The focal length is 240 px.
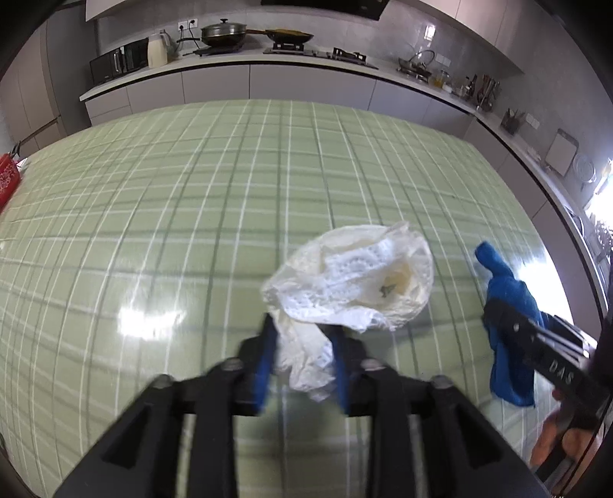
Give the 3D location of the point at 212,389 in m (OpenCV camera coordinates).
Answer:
(-0.026, 0.038, 0.059)

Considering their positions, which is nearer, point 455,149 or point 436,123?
point 455,149

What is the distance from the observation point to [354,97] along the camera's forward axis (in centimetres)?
116.1

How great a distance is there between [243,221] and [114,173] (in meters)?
0.194

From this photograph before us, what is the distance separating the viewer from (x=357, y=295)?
0.099m

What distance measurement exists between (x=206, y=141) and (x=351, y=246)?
23.9 cm

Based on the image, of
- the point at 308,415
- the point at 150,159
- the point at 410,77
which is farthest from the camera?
the point at 410,77

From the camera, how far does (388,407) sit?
2.09 inches

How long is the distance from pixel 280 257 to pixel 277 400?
9.4cm

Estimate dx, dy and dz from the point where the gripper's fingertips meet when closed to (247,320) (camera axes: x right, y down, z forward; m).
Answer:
(-0.031, 0.001, 0.007)

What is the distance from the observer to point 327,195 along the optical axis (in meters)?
0.203

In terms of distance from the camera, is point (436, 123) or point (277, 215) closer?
point (277, 215)

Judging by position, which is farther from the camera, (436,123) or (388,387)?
(436,123)

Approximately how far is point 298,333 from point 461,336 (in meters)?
0.139

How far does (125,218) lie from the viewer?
168mm

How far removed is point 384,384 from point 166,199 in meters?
0.212

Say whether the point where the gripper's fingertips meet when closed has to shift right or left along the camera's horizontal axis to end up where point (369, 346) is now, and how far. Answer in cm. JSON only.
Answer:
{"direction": "right", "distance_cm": 4.5}

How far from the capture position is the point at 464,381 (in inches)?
4.82

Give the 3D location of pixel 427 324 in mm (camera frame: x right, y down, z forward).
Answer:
(92, 45, 146)

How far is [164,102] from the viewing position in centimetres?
107.1

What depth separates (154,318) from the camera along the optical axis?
0.420ft

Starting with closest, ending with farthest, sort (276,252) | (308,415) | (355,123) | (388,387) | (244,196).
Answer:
(388,387)
(308,415)
(276,252)
(244,196)
(355,123)

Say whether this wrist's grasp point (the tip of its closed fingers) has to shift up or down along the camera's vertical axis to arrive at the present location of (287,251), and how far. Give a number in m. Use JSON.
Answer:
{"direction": "up", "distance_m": 0.042}

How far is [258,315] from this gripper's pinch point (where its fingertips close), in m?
0.026

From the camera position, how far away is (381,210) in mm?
201

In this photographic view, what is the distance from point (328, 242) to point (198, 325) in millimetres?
94

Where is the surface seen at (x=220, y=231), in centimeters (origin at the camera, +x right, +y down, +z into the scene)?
(-6.0, -2.3, 17.0)
